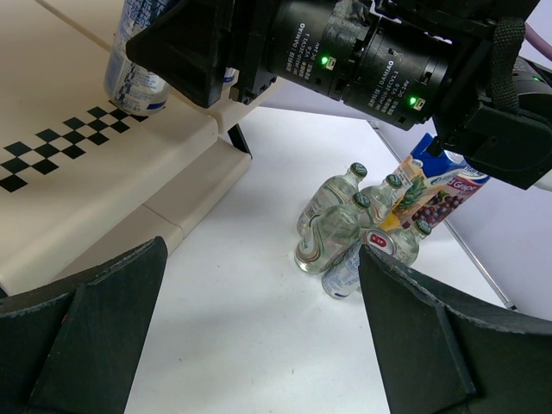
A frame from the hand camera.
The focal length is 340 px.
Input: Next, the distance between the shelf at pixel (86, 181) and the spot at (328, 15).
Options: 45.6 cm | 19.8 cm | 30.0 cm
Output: 19.8 cm
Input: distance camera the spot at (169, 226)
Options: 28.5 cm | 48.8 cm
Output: 48.8 cm
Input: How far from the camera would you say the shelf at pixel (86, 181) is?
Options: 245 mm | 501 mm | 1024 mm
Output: 245 mm
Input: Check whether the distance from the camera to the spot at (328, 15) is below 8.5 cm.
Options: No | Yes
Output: No
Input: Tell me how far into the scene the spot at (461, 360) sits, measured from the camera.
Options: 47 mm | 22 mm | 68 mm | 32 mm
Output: 68 mm
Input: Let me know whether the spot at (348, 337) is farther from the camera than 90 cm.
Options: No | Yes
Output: No
